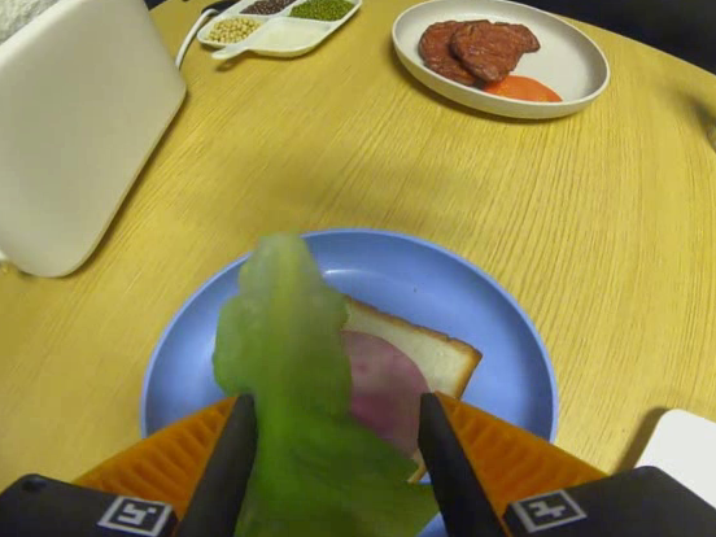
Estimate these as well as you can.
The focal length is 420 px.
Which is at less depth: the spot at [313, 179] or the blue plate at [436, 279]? blue plate at [436, 279]
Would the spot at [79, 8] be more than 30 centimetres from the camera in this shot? No
